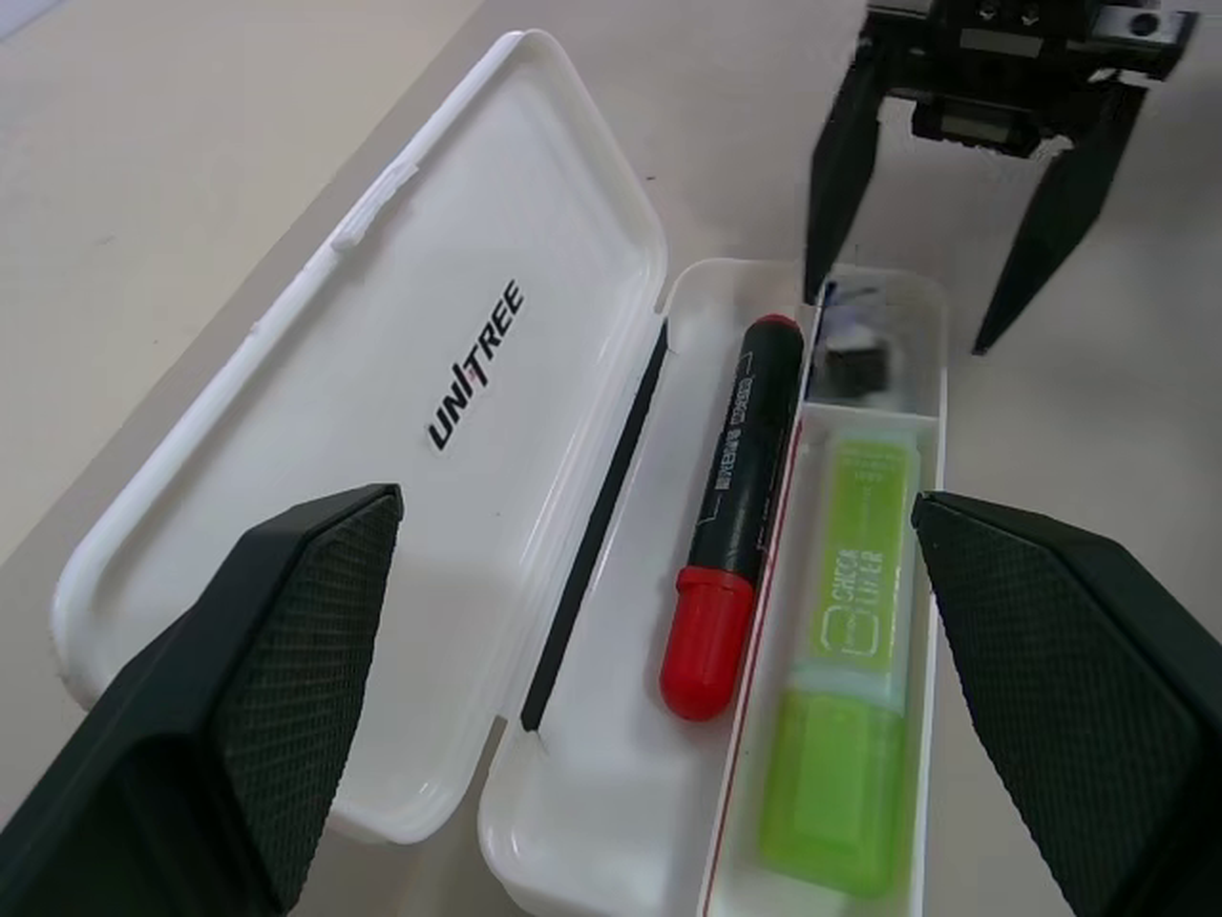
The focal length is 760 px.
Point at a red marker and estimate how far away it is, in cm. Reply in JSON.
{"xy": [737, 488], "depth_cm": 20.2}
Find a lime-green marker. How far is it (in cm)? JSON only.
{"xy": [852, 717], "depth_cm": 16.0}
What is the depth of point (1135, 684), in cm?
6.2
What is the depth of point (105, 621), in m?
0.110
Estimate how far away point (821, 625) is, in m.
0.177
